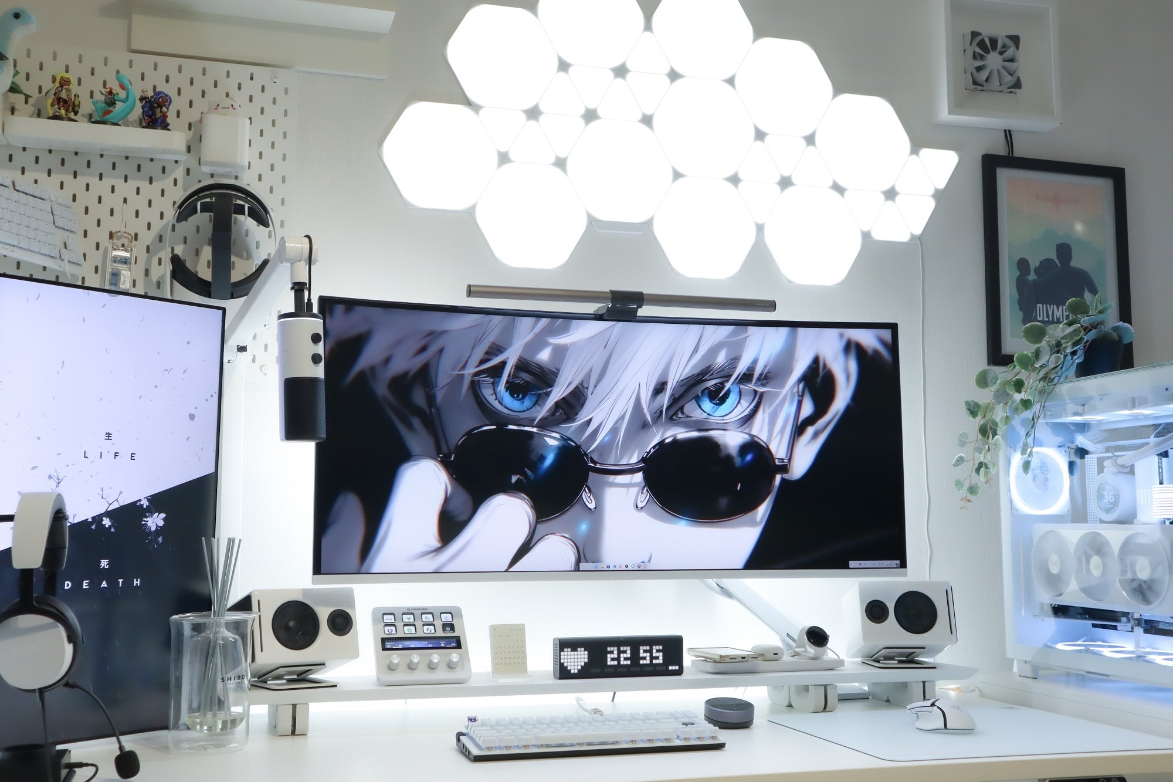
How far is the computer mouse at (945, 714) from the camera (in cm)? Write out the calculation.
Edge pixels: (910, 712), (970, 714)
True span: about 9.0 cm
Apparent span = sqrt((970 - 910)^2 + (714 - 712)^2) = 60 px
Focal length: about 980 px
Depth = focal length * true span / apparent span = 980 * 9.0 / 60 = 147.0 cm
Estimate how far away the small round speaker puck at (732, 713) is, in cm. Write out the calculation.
Edge pixels: (704, 712), (754, 712)
True span: about 7.9 cm
Apparent span = 754 - 704 = 50 px
Depth = focal length * true span / apparent span = 980 * 7.9 / 50 = 154.8 cm
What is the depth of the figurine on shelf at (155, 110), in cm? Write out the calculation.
Edge pixels: (155, 90), (155, 129)
True span: about 6.9 cm
Apparent span = 129 - 90 = 39 px
Depth = focal length * true span / apparent span = 980 * 6.9 / 39 = 173.4 cm
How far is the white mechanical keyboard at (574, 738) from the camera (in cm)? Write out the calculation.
Edge pixels: (455, 738), (719, 732)
True span: about 37.0 cm
Apparent span = sqrt((719 - 455)^2 + (738 - 732)^2) = 264 px
Depth = focal length * true span / apparent span = 980 * 37.0 / 264 = 137.3 cm
